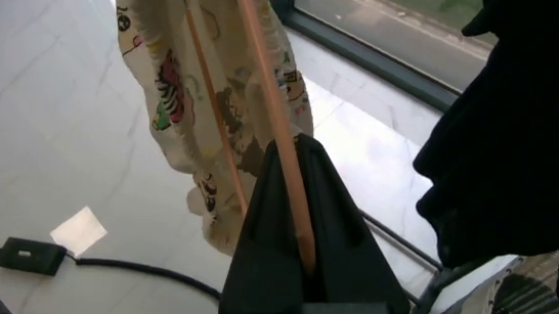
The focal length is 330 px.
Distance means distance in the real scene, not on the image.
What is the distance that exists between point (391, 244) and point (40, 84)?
5.492 ft

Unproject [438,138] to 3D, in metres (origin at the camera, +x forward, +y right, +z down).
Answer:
(0.769, 0.365, -0.043)

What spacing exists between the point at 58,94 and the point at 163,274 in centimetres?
100.2

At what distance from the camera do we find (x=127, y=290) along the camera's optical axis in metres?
1.032

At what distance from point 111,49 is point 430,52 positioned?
1.485 meters

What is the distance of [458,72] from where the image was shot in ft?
4.222

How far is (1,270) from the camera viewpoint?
104.9cm

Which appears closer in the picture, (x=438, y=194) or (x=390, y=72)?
(x=438, y=194)

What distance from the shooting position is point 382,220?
1115mm

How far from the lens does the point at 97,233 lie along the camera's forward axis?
1.115m

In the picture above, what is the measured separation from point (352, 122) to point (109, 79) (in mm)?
1131

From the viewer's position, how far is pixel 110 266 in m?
1.070

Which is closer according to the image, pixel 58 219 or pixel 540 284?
pixel 540 284

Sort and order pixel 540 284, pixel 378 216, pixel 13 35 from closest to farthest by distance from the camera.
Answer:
1. pixel 540 284
2. pixel 378 216
3. pixel 13 35

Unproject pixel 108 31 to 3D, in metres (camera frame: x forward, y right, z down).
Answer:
(1.695, -0.915, -0.673)

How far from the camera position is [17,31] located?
171.0 cm

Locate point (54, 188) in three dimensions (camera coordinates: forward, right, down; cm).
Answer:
(119.7, -85.0, 12.0)

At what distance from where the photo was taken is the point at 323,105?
138.6cm

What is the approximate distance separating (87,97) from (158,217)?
0.713 m

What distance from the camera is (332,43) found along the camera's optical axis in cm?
155.2

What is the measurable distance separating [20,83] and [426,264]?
188.7cm

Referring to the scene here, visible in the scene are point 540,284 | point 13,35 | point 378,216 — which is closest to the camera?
point 540,284

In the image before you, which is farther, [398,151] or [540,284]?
[398,151]
